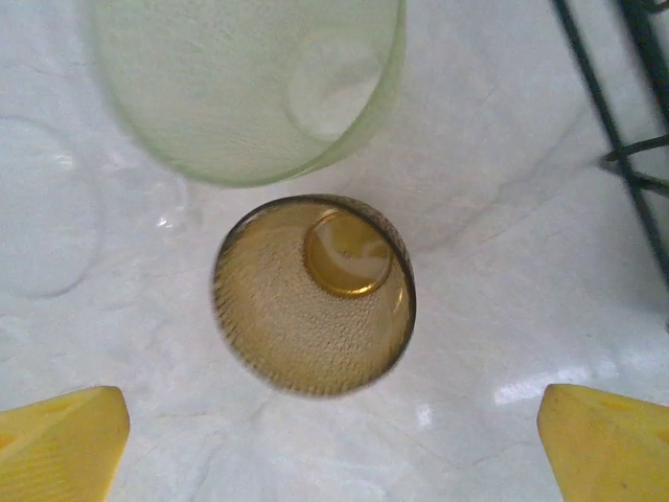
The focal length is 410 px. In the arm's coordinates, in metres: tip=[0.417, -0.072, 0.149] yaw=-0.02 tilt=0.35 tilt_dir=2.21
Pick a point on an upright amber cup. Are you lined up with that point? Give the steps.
Upright amber cup: pixel (315, 294)
Where the gripper would land: (383, 278)
Offset right in the picture ≈ -0.035 m
Offset up in the picture ≈ -0.008 m
Picture right, in the arm's axes = (cos(yaw), sin(yaw)) = (cos(-0.02), sin(-0.02)) = (1.000, -0.020)
Picture up, in the arm's axes = (-sin(yaw), cos(yaw)) = (0.020, 1.000)
Move = offset right × picture right + offset up × picture up = -0.035 × (1.000, -0.020) + (-0.008) × (0.020, 1.000) = (-0.035, -0.007) m
Goal = tip + move = (0.417, -0.072) + (-0.035, -0.007) = (0.382, -0.079) m
Distance to move = √((-0.035)² + (-0.007)²) = 0.036 m
Lined up (within 0.02 m)? 0.036 ≥ 0.02, so no
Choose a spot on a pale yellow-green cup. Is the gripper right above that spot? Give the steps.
Pale yellow-green cup: pixel (252, 85)
Where the gripper would land: (383, 278)
Offset right in the picture ≈ -0.068 m
Offset up in the picture ≈ 0.099 m
Picture right, in the arm's axes = (cos(yaw), sin(yaw)) = (cos(-0.02), sin(-0.02)) = (1.000, -0.020)
Picture up, in the arm's axes = (-sin(yaw), cos(yaw)) = (0.020, 1.000)
Move = offset right × picture right + offset up × picture up = -0.068 × (1.000, -0.020) + 0.099 × (0.020, 1.000) = (-0.066, 0.100) m
Goal = tip + move = (0.417, -0.072) + (-0.066, 0.100) = (0.351, 0.028) m
Distance to move = √((-0.066)² + 0.100²) = 0.120 m
Lined up (within 0.02 m)? 0.120 ≥ 0.02, so no
